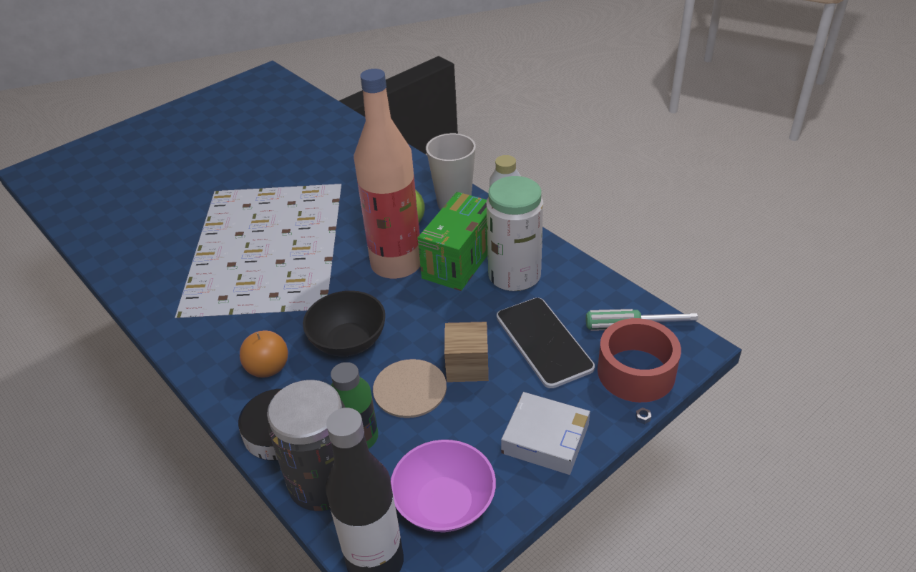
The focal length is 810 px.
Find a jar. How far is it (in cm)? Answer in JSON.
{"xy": [514, 232], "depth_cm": 105.7}
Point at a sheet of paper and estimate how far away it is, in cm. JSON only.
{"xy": [263, 252], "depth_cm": 122.3}
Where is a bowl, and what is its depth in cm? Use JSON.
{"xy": [443, 485], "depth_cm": 90.3}
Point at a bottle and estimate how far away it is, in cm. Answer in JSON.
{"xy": [386, 185], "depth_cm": 105.6}
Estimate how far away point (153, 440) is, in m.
1.75
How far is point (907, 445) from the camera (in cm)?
165.8
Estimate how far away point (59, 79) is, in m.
2.98
